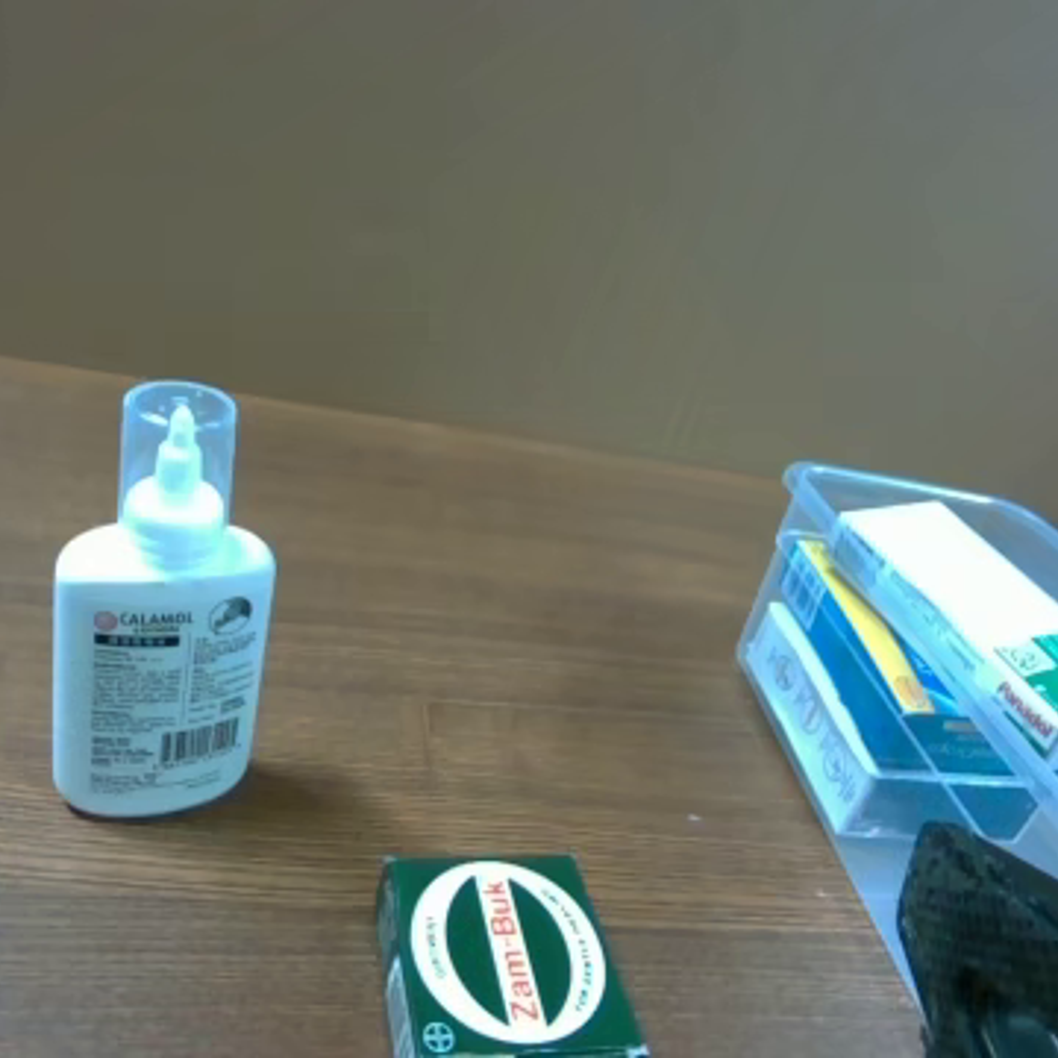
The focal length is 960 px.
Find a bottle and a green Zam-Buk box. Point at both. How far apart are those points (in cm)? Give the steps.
Bottle: pixel (163, 574), depth ≈ 26.2 cm
Green Zam-Buk box: pixel (495, 956), depth ≈ 26.2 cm
Difference in the image plane ≈ 13.9 cm
Depth difference = 26.2 − 26.2 = 0.0 cm
Straight-line distance = √(difference in the image plane² + depth difference²) = √(13.9² + 0.0²) = 13.9 cm
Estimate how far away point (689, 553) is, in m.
0.556
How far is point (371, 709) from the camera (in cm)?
38.0
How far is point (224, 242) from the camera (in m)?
0.563
